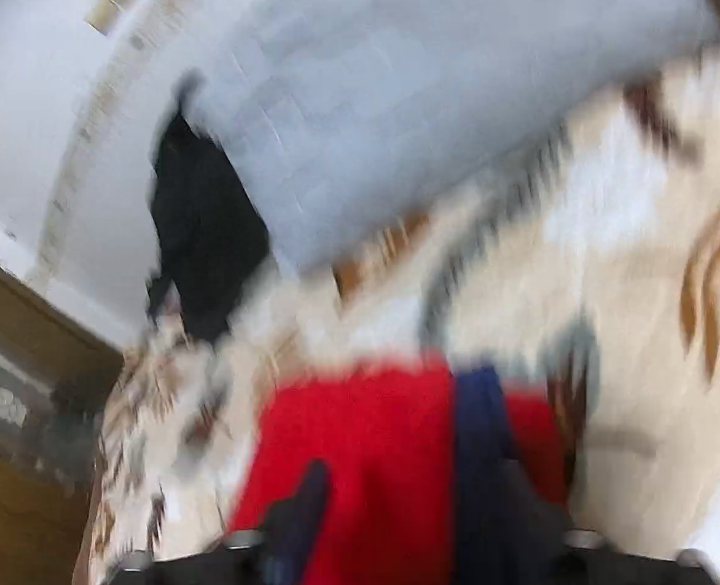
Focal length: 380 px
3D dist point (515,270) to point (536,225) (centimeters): 4
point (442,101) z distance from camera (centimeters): 28
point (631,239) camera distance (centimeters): 18
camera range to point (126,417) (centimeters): 72
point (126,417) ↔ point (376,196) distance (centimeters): 76
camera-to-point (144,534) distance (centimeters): 39
